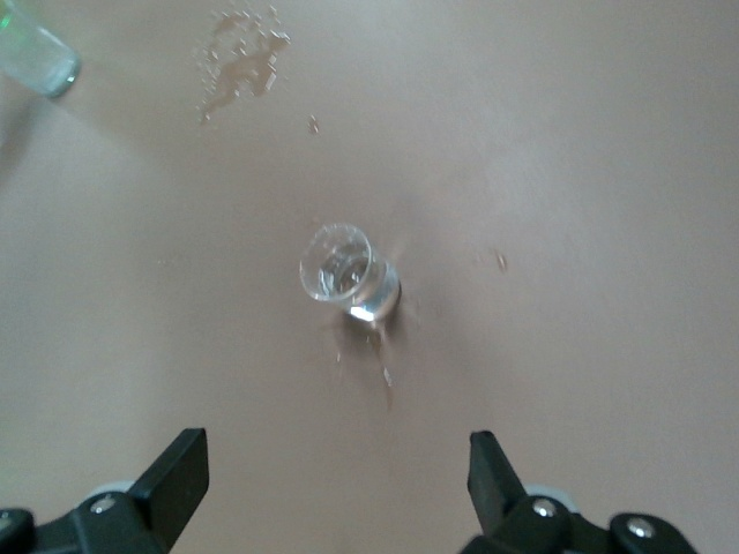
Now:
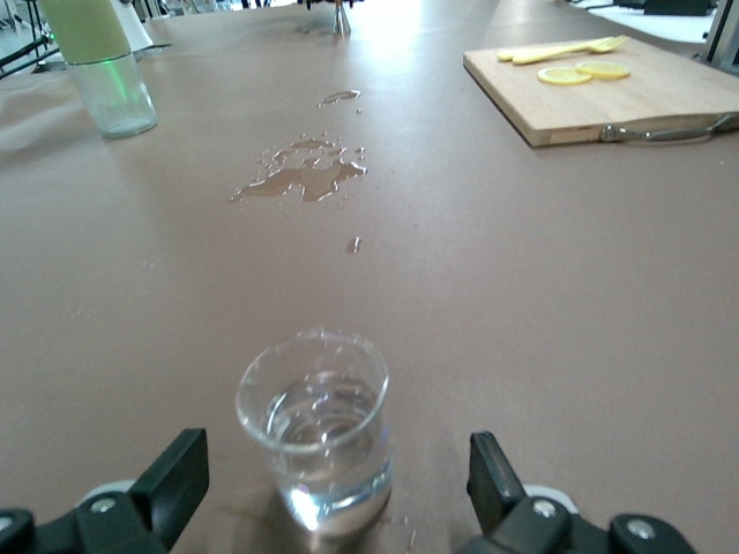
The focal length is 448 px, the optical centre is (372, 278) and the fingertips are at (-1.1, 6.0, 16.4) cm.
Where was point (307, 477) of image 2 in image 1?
[356, 300]
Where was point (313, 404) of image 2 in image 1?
[339, 264]
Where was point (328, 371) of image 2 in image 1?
[336, 246]
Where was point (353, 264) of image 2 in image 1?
[321, 144]
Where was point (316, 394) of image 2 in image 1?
[338, 261]
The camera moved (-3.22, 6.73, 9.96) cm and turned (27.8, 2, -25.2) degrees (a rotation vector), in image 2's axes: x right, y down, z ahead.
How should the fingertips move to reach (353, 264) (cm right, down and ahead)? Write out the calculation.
Match in image 1: (321, 144)
Lens distortion: small
Corrected for the turn = (321, 144) rotated by (-27.8, -2, 25.2) degrees = (320, 347)
Parallax in y = 347 - 264 = 83 px
Pixels from centre = 347 - 278 = 69 px
Depth = (focal length * move down - pixels from centre * move ahead) / parallax = (448 * 6.73 - 69 * 9.96) / 83 = (3015.04 - 687.24) / 83 = 2327.8 / 83 = 28.0 cm
Right of the camera = (x - centre x) * depth / focal length = (353 - 372) * 28.0 / 448 = -1.2 cm
Down from the camera = (y - centre y) * depth / focal length = (264 - 278) * 28.0 / 448 = -0.9 cm
From the fingertips = (right, down, depth) - fingertips = (-1.2, -0.9, 28.0) - (-1.1, 6.0, 16.4) = (-0.1, -6.9, 11.6) cm
Is that point where the fingertips would close? no
